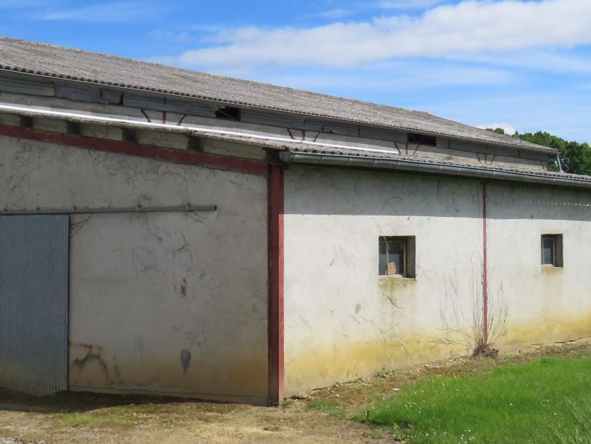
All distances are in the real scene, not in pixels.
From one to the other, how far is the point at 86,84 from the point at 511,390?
29.2 feet

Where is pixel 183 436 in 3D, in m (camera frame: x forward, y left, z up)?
(8.18, 1.11, -2.11)

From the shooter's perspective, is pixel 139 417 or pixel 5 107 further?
pixel 5 107

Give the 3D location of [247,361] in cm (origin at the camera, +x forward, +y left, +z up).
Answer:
(947, 56, -157)

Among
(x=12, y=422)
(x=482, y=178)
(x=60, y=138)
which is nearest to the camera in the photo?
(x=12, y=422)

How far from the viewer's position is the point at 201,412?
359 inches

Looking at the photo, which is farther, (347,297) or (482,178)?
(482,178)

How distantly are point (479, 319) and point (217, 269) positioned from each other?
16.3 feet

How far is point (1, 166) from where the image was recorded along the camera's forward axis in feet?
37.8

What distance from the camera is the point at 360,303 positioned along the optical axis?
1071 centimetres

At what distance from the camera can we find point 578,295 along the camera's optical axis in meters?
15.4

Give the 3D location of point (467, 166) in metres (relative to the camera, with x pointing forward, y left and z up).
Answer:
(12.30, -2.38, 0.79)

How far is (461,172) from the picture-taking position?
12.2 m

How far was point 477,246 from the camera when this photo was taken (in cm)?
1294

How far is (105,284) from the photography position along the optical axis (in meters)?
10.3

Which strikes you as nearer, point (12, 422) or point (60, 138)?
point (12, 422)

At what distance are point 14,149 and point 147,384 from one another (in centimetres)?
394

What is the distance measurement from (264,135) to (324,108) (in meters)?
3.98

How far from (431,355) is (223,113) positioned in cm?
768

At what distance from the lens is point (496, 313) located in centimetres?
1329

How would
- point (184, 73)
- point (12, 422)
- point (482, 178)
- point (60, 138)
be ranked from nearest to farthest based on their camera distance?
point (12, 422)
point (60, 138)
point (482, 178)
point (184, 73)

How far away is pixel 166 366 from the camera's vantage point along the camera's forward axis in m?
9.86

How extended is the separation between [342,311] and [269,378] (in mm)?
1460
